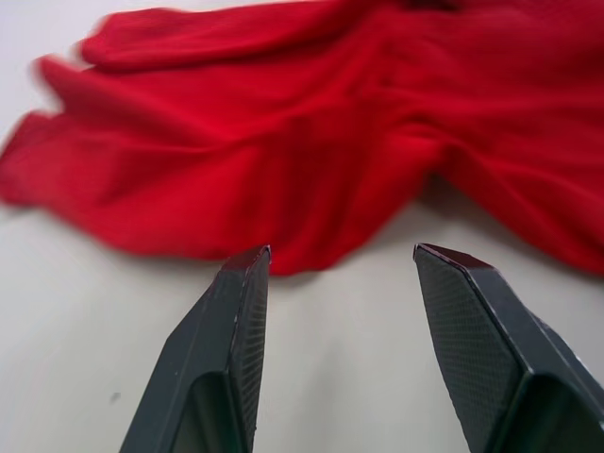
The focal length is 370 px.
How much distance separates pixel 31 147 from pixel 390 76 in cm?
20.4

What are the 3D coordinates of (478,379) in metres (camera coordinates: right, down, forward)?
(0.032, 0.028, 0.066)

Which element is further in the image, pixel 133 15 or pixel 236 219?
pixel 133 15

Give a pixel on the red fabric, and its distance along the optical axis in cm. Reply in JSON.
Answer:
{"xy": [311, 141], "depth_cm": 16.3}

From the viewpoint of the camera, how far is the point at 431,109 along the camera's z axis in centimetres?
16.3

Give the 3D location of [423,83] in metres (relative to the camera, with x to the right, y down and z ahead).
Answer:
(0.058, -0.068, 0.178)

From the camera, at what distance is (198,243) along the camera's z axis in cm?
14.7

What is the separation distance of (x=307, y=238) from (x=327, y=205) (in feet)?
0.053

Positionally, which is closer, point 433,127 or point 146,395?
point 146,395

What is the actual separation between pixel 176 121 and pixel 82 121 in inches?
2.65

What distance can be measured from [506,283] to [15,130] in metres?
0.283

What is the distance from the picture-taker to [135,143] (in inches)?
7.45

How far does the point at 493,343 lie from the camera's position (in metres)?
0.062

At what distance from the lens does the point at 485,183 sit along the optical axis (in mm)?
139

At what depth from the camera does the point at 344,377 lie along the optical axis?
0.118 metres

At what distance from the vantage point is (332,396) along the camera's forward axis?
11.3 cm

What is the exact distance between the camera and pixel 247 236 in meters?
0.150

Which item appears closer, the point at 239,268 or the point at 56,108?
the point at 239,268
